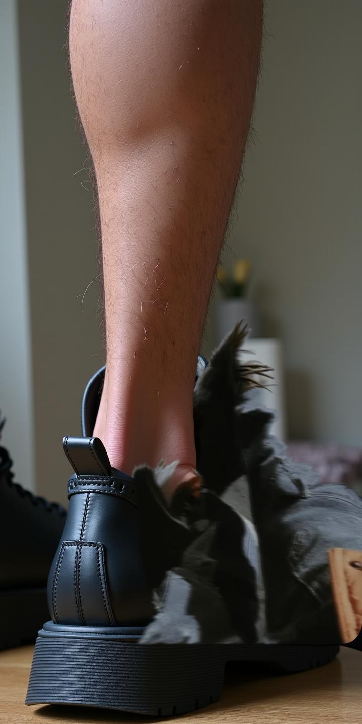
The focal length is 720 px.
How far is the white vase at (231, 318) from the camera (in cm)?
418.8
